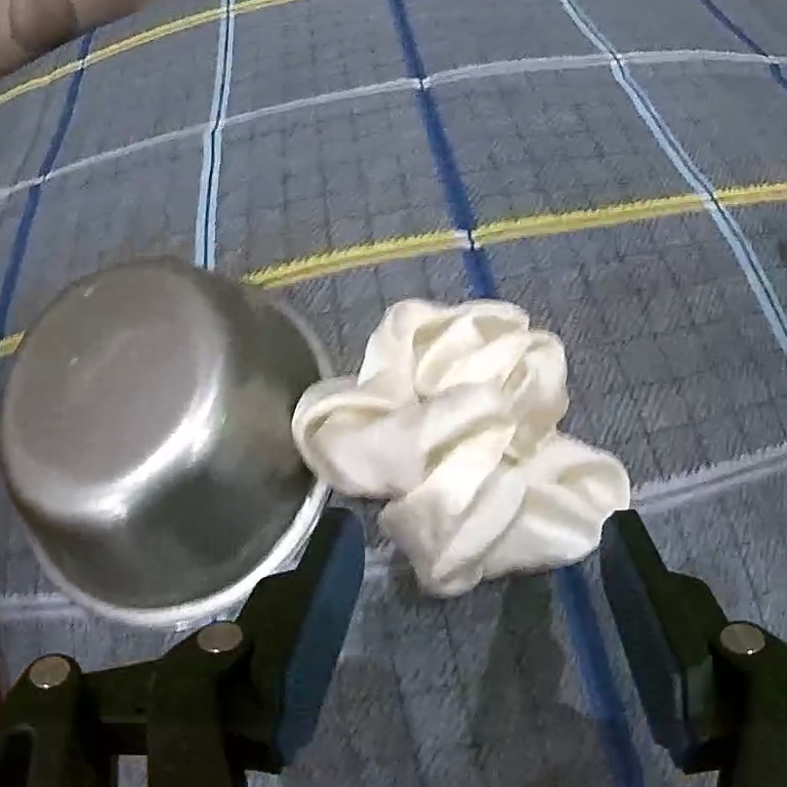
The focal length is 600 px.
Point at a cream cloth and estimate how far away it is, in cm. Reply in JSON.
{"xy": [449, 416], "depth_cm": 14.3}
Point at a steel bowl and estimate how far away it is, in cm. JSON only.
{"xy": [161, 486], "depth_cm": 13.4}
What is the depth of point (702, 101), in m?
0.270
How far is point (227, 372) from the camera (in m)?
0.149
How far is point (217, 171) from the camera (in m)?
0.242
